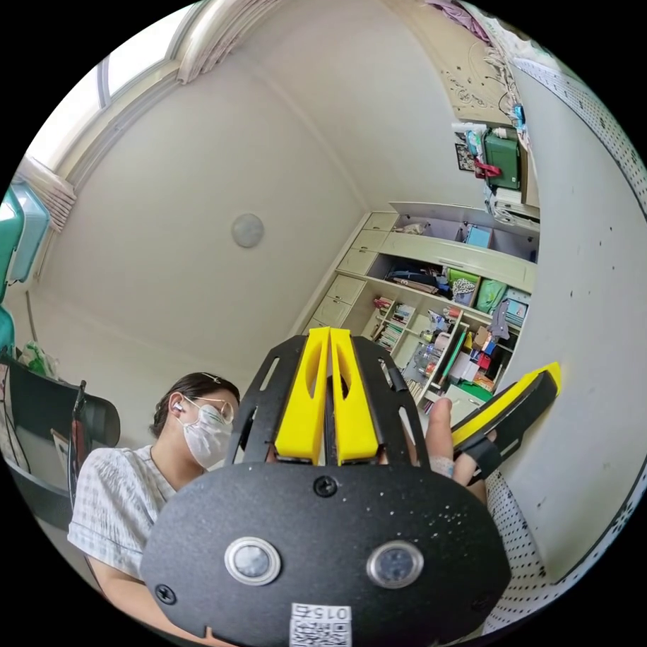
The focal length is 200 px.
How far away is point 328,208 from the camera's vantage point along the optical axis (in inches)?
118.25

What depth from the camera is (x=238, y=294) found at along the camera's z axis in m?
2.618

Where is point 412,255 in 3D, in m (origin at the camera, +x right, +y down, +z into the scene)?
(1.328, -1.031, 2.706)

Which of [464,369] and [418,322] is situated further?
[418,322]

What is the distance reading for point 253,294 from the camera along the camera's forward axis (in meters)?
2.775

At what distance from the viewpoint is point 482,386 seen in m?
1.816

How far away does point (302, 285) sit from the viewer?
3304mm

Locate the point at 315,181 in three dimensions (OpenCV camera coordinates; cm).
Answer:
(-13.2, -218.4, 263.8)

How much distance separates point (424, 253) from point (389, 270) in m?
0.688

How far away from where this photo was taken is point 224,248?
7.394 feet

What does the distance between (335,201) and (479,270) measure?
8.036 ft

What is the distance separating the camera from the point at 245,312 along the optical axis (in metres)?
2.793

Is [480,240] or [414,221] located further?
[414,221]

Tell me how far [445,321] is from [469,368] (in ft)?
2.344

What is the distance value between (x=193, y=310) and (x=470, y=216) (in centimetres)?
396.6

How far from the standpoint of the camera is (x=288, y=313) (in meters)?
3.319

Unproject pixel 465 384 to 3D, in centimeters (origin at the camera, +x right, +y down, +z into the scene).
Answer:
(172.5, 71.7, 196.1)

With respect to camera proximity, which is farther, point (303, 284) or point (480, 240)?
point (303, 284)

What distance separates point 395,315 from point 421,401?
1530 millimetres

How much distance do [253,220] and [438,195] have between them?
8.566 feet

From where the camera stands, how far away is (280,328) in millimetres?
3307
